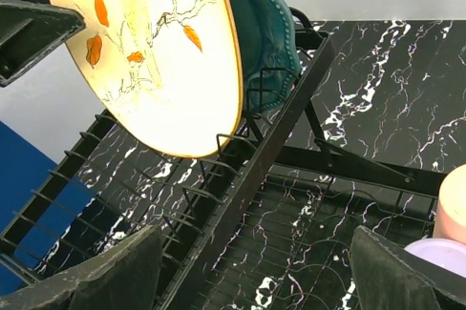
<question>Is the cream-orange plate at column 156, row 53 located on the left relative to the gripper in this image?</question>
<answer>Yes</answer>
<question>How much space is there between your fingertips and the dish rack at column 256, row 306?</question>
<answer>About 33.3 centimetres</answer>
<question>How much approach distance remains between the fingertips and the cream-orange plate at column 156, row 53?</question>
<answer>About 18.4 centimetres</answer>
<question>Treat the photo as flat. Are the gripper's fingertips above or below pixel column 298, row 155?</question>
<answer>Below</answer>
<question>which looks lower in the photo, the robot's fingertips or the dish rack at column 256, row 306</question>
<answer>The dish rack at column 256, row 306</answer>
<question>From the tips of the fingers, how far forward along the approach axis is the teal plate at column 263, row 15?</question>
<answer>About 17.0 centimetres</answer>
